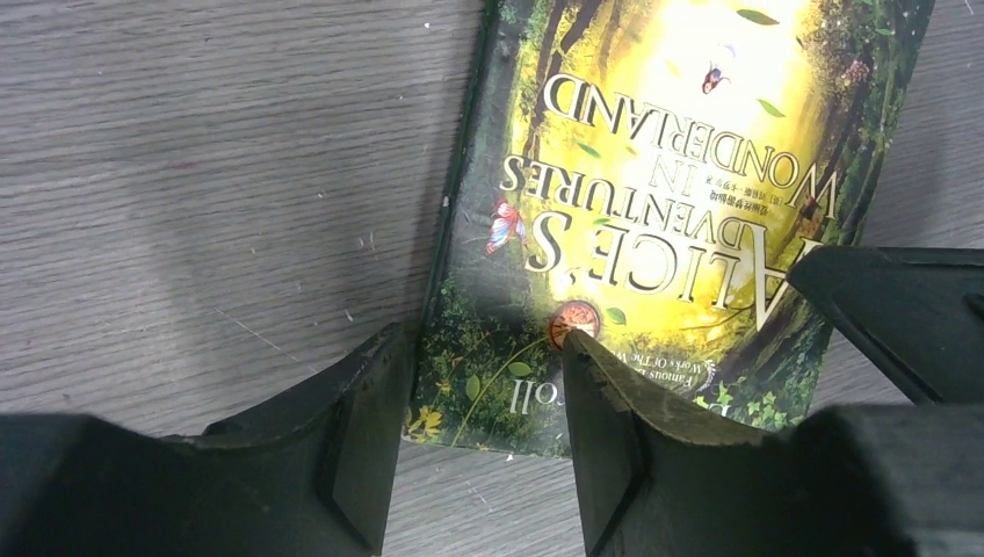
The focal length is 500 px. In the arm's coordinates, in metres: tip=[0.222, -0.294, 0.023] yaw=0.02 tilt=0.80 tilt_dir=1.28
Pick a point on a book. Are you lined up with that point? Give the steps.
Book: at (678, 128)
Where the gripper would land, going straight down: (481, 339)
Gap right in the picture ~ 0.061 m
Gap up in the picture ~ 0.065 m
Picture right, in the arm's axes = (cos(yaw), sin(yaw)) = (cos(0.02), sin(0.02)) = (1.000, 0.020)
Picture up, in the arm's axes = (-sin(yaw), cos(yaw)) = (-0.020, 1.000)
Move = gap right * picture right + gap up * picture up = 0.061 * (1.000, 0.020) + 0.065 * (-0.020, 1.000) = (0.060, 0.066) m
New position = tip + move = (0.222, -0.294) + (0.060, 0.066) = (0.282, -0.228) m
Length of the move = sqrt(0.060**2 + 0.066**2) = 0.089 m
Lined up (within 0.02 m)? 0.089 >= 0.02, so no
